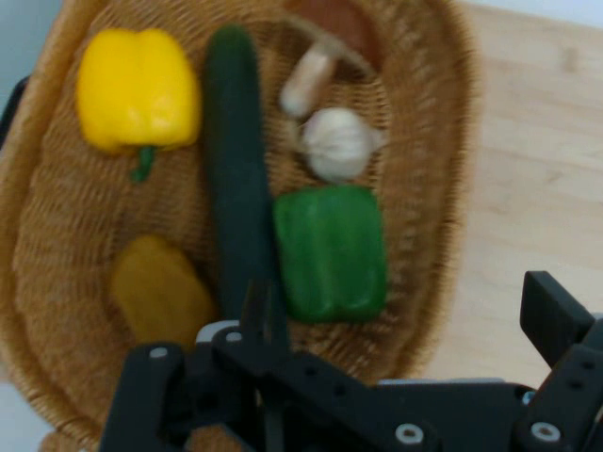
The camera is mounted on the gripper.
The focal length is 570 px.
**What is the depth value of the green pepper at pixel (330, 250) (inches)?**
12.6 in.

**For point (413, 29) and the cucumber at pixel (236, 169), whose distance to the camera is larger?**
Point (413, 29).

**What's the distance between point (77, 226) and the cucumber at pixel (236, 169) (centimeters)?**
11.5 cm.

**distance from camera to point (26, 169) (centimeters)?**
33.5 cm.

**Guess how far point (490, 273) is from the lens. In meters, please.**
0.383 m.

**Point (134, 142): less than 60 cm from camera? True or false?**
True.

